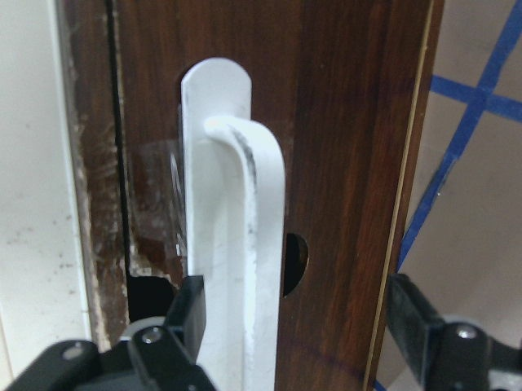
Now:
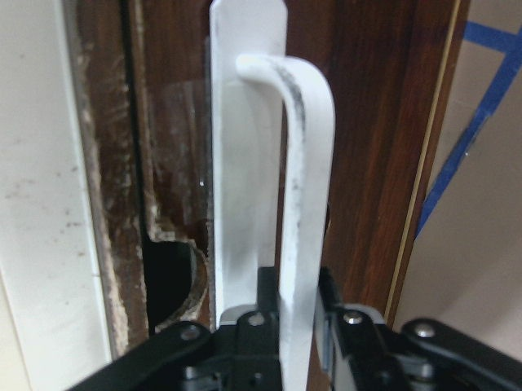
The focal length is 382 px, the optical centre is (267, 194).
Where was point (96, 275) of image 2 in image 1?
[85, 312]
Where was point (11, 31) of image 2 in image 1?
[19, 106]
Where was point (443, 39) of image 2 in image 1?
[410, 91]
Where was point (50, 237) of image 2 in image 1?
[45, 277]
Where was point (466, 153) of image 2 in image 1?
[438, 193]
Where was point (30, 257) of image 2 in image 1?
[26, 295]
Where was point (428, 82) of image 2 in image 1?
[399, 130]
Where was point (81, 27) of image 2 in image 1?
[77, 101]
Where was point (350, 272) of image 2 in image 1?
[331, 307]
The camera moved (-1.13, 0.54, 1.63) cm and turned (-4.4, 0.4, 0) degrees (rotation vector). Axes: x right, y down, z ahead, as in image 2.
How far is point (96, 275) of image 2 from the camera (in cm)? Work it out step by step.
Match in image 1: (85, 312)
Lens distortion: small
Without the rotation = (85, 312) rotated by (4.4, -0.4, 0) degrees = (85, 281)
Parallax in x = 85 - 96 = -11 px
Pixels from centre = 85 - 267 = -182 px
Depth = (focal length * move right - pixels from centre * move ahead) / parallax = (382 * (-1.13) - (-182) * 1.63) / (-11) = (-431.66 - (-296.66)) / (-11) = -135 / (-11) = 12.3 cm
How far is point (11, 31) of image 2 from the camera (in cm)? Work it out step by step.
Match in image 1: (19, 106)
Lens distortion: small
Without the rotation = (19, 106) rotated by (4.4, -0.4, 0) degrees = (10, 74)
Parallax in y = 74 - 31 = 43 px
Pixels from centre = 74 - 194 = -120 px
Depth = (focal length * move down - pixels from centre * move ahead) / parallax = (382 * 0.54 - (-120) * 1.63) / 43 = (206.28 - (-195.6)) / 43 = 401.88 / 43 = 9.3 cm
